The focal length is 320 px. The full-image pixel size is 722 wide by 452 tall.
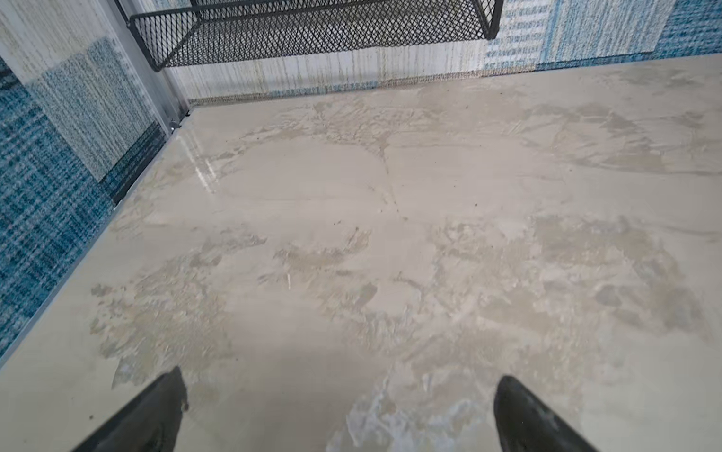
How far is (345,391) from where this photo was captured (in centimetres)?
17.4

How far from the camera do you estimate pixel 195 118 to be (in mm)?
396

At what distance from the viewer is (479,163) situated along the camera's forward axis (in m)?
0.28

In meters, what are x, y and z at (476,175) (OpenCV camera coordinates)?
(0.097, -0.041, 0.276)

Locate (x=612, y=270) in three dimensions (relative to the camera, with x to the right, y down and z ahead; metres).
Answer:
(0.153, 0.025, 0.208)

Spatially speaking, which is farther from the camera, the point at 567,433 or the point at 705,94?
the point at 705,94

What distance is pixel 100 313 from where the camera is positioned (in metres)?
0.22

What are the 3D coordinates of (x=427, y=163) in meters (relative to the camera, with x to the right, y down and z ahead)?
(0.059, -0.054, 0.292)

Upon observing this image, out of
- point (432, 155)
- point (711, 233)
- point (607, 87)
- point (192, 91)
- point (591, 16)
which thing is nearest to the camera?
point (711, 233)

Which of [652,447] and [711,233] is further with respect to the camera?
[711,233]

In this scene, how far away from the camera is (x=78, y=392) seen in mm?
183

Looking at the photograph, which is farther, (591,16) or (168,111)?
(168,111)

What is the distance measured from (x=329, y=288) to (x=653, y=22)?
1.571 feet

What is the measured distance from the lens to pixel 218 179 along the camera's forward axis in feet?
1.01

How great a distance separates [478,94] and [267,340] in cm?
32.7

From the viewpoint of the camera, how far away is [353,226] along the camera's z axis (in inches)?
9.83

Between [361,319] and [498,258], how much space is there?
0.10 m

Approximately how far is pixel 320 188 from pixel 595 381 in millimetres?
218

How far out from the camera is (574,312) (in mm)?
193

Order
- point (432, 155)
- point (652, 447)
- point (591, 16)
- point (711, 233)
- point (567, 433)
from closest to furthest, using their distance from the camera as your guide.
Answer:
1. point (567, 433)
2. point (652, 447)
3. point (711, 233)
4. point (432, 155)
5. point (591, 16)

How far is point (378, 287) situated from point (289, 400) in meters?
0.08

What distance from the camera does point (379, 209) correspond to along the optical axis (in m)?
0.26
